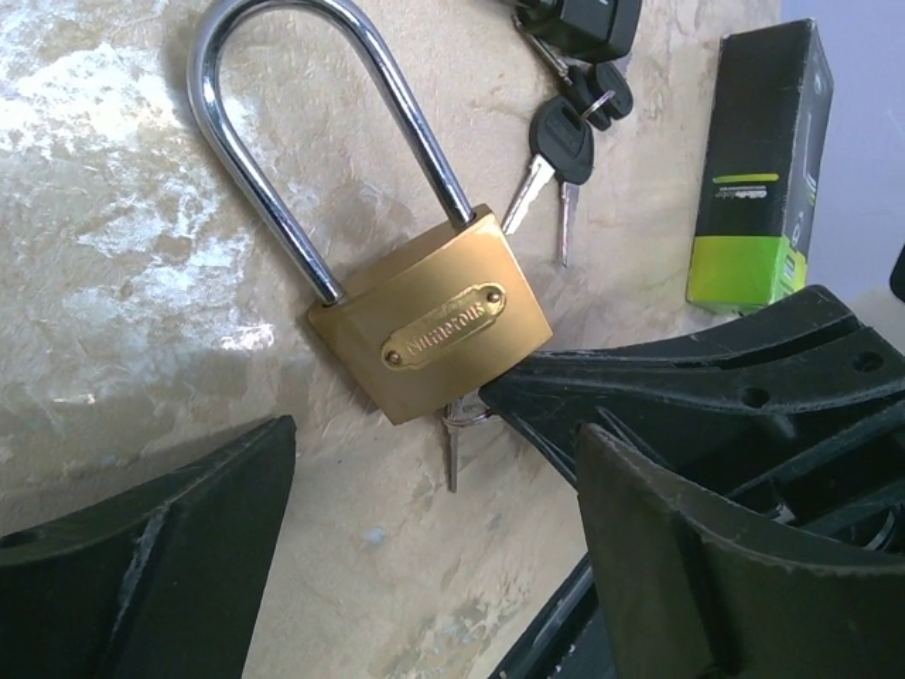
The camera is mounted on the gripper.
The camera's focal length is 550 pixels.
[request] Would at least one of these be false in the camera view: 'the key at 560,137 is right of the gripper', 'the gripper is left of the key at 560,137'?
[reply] no
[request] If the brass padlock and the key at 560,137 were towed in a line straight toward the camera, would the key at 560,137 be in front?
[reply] no
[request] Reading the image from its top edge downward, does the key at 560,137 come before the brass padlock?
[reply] yes
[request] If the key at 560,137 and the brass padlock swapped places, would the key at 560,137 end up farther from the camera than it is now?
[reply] no
